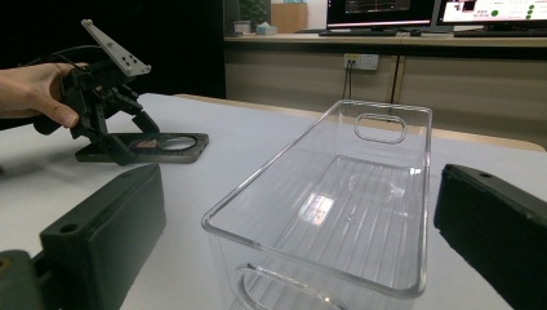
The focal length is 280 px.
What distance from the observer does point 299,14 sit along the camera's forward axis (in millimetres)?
4097

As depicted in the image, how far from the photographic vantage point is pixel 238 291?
5.64 inches

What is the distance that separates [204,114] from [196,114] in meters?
0.02

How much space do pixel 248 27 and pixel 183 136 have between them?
6.265ft

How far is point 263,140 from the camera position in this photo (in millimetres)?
420

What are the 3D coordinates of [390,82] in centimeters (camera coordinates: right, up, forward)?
(59.8, 36.8, 142.4)

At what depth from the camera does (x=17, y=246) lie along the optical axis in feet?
0.75

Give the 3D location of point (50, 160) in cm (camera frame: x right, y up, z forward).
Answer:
(-29.9, -0.9, 37.4)

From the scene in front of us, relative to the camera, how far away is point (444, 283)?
18.7cm

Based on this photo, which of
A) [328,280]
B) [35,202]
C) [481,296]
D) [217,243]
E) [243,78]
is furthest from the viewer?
[243,78]

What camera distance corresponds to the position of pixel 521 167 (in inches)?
12.81

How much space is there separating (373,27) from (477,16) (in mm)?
521

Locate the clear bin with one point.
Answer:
(336, 213)

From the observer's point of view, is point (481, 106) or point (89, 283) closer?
point (89, 283)

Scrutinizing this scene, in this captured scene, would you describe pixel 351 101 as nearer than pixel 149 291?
No

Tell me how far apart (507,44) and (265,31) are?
1.48 m

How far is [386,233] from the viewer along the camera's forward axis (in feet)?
0.76

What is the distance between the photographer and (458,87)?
4.274ft
